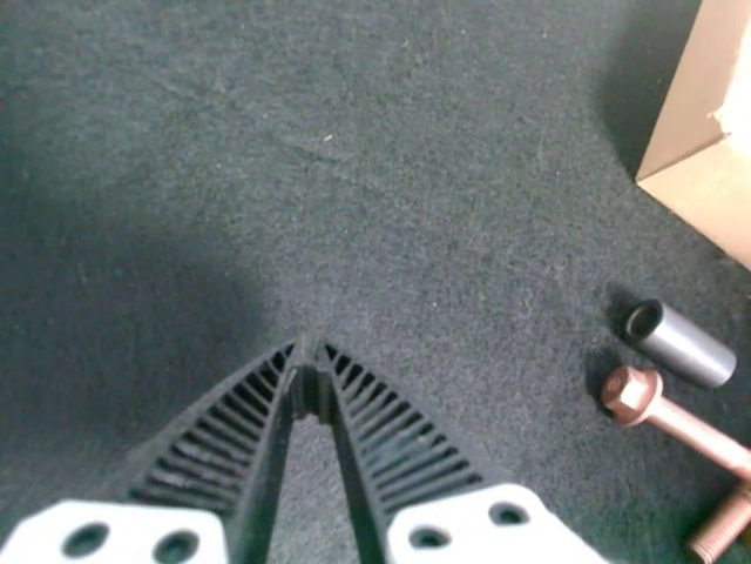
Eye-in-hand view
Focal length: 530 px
[INFO] width of the sleeve in scene: 0.016 m
